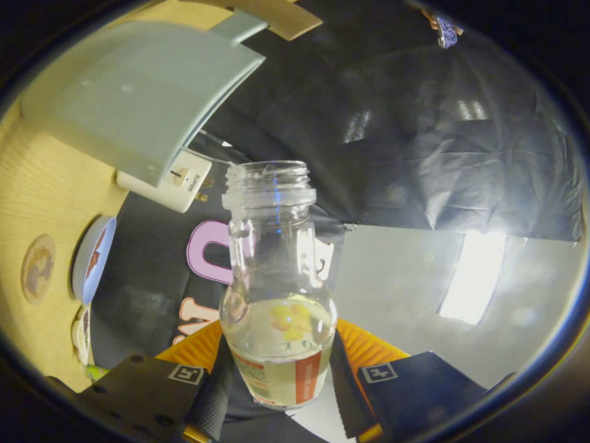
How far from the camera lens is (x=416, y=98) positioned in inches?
18.35

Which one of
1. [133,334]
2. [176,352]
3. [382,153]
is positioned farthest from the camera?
[382,153]

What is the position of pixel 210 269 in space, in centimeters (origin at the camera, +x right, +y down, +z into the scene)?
(-35.8, 23.0, 82.6)

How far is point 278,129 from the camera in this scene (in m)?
0.805

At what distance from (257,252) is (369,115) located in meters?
0.744

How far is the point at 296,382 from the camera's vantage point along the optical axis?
8.5 cm

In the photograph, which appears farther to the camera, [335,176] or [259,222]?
[335,176]

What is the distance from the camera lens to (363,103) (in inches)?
22.57

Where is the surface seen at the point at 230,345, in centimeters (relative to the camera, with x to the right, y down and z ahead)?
(-3.4, 7.6, 9.0)

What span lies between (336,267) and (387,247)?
1.553ft

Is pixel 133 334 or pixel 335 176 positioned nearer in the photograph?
pixel 133 334

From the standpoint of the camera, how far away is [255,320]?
85 mm

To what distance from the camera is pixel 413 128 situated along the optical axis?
59.7 centimetres

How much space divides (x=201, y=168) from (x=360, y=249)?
1.629m

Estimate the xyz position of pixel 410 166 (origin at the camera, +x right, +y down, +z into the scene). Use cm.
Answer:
(51.0, -28.1, 80.2)

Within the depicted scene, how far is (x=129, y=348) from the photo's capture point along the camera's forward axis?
0.445 meters

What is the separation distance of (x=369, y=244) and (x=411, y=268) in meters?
0.437

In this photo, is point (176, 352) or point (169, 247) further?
point (169, 247)

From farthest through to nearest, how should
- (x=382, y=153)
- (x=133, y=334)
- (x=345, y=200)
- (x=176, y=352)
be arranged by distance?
(x=345, y=200), (x=382, y=153), (x=133, y=334), (x=176, y=352)

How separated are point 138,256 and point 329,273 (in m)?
1.300

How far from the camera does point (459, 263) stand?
1.221 m

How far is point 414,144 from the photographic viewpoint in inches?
26.44

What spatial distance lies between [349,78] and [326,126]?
270 millimetres
